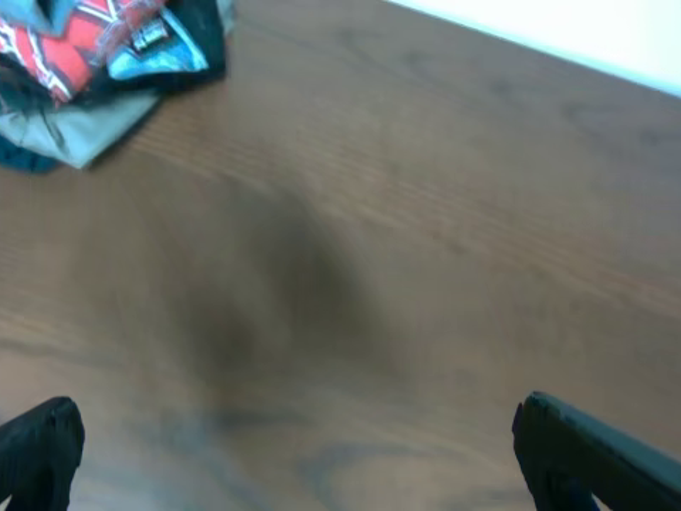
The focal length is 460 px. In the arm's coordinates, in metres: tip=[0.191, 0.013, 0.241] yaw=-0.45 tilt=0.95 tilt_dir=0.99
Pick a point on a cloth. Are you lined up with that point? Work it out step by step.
Cloth: pixel (20, 162)
Where the gripper would land if lowered straight down: (228, 471)
Offset right in the picture ≈ -0.190 m
Offset up in the picture ≈ 0.225 m
Picture right, in the arm's axes = (cos(yaw), sin(yaw)) = (cos(-0.45), sin(-0.45)) = (0.900, -0.435)
Picture up, in the arm's axes = (-sin(yaw), cos(yaw)) = (0.435, 0.900)
Move = offset right * picture right + offset up * picture up = -0.190 * (0.900, -0.435) + 0.225 * (0.435, 0.900) = (-0.073, 0.285) m
New position = tip + move = (0.191, 0.013) + (-0.073, 0.285) = (0.118, 0.298) m
Length of the move = sqrt((-0.073)^2 + 0.285^2) = 0.294 m
Lined up (within 0.02 m)? 0.294 >= 0.02, so no
